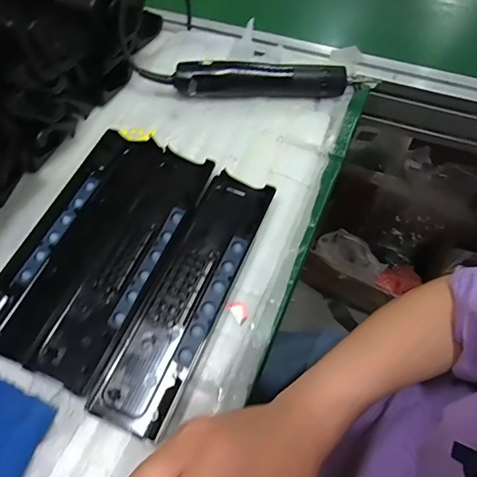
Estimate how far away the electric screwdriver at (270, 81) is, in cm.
46.6
